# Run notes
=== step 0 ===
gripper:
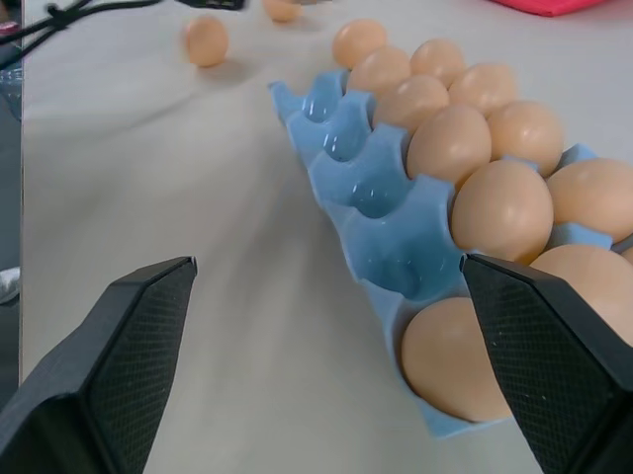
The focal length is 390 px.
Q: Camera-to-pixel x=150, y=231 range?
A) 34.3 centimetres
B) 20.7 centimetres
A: B
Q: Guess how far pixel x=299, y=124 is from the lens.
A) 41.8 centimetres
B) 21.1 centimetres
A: B
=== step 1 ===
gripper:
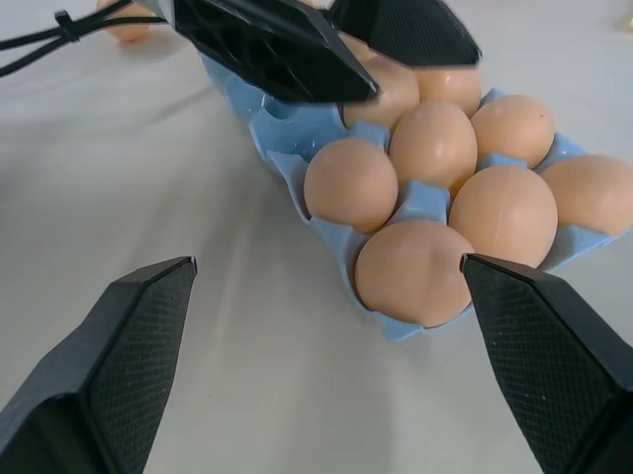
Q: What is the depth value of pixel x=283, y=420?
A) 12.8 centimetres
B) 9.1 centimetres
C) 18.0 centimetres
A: A
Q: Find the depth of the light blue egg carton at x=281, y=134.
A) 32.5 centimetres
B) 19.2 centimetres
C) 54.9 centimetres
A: B
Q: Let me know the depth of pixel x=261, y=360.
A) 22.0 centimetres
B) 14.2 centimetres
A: B
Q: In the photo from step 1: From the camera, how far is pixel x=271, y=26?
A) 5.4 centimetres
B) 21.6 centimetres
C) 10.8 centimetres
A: C
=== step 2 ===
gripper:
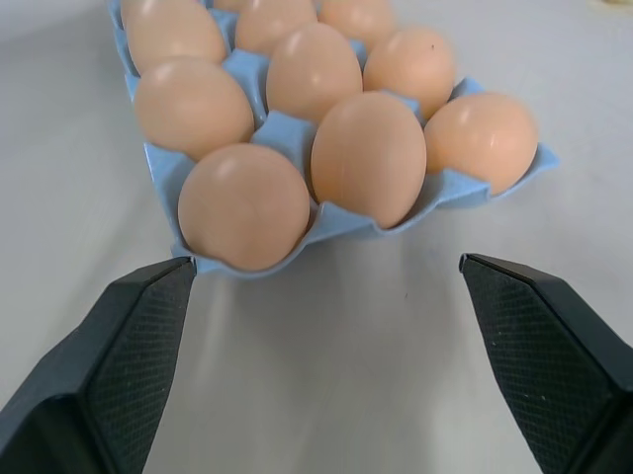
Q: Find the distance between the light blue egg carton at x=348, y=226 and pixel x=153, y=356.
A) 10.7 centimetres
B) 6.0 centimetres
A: B
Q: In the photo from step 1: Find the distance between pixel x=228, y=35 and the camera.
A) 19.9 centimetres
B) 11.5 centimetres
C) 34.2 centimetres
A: B
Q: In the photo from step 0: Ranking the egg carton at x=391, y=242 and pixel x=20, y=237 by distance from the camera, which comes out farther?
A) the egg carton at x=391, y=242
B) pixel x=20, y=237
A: B
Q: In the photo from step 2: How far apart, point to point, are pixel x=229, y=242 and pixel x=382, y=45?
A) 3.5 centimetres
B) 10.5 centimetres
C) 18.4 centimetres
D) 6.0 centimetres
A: B
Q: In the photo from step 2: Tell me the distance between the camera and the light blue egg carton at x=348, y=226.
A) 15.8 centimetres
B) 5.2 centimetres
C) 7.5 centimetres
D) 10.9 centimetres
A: D
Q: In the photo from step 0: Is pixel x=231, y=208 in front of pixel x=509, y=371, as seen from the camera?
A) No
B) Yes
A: A
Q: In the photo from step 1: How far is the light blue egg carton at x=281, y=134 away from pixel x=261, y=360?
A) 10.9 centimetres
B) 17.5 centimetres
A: A
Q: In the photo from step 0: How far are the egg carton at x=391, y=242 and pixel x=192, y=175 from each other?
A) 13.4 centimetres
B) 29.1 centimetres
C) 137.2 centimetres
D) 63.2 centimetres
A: A
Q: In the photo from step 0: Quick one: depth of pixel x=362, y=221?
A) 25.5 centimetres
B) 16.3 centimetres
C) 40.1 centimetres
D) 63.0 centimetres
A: B
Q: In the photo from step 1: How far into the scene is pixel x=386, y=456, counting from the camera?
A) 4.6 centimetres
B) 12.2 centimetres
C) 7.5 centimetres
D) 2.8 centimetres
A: B
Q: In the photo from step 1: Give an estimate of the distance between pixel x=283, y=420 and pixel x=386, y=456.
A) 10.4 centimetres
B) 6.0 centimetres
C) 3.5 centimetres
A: C
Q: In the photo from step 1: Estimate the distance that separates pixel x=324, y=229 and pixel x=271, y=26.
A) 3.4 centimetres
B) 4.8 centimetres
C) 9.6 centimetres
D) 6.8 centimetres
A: D
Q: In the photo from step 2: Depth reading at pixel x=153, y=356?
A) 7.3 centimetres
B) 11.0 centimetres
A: A
